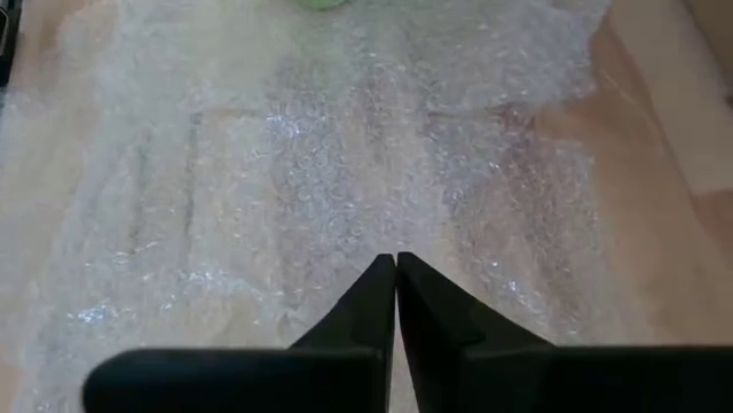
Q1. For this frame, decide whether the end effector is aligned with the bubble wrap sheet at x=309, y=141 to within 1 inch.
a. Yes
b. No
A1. b. No

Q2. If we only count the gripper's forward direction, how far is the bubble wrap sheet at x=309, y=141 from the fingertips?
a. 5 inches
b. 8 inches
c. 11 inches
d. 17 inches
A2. a. 5 inches

